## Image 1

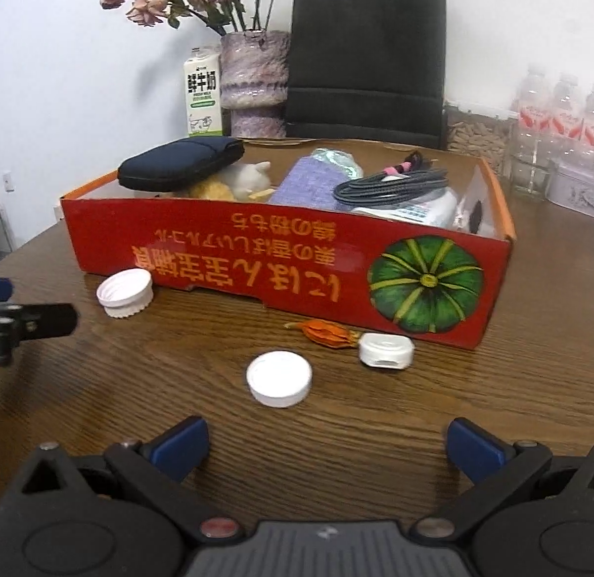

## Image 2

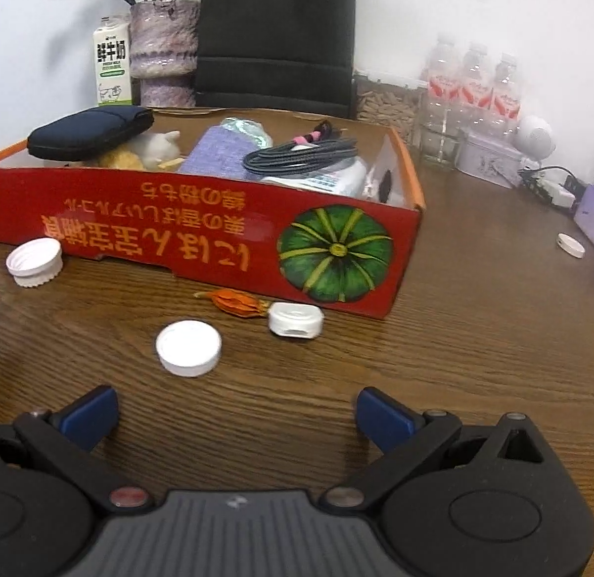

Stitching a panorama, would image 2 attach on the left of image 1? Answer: no
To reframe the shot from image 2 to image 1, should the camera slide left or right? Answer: left
